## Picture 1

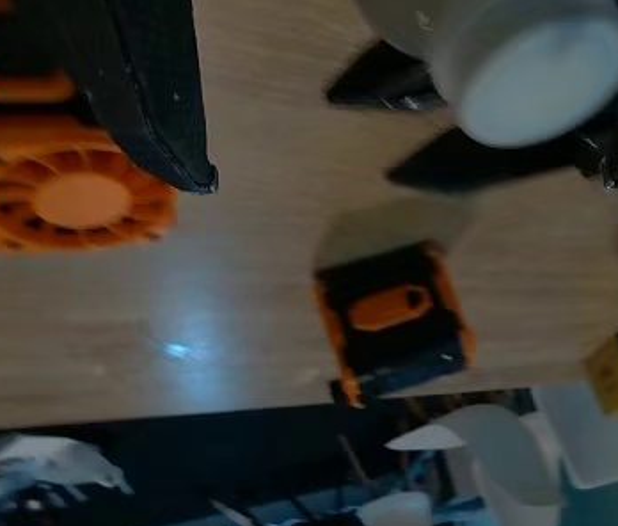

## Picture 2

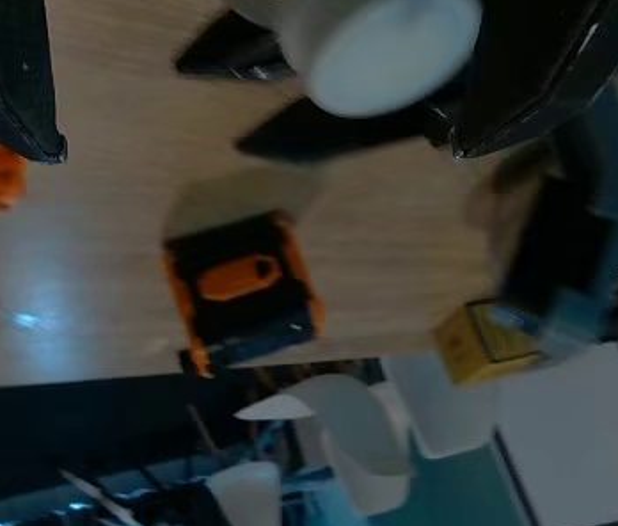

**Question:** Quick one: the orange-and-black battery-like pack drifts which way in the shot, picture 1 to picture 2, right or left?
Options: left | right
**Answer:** left

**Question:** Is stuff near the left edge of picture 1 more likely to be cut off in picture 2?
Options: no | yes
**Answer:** yes

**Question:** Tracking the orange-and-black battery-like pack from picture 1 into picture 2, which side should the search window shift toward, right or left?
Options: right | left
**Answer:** left

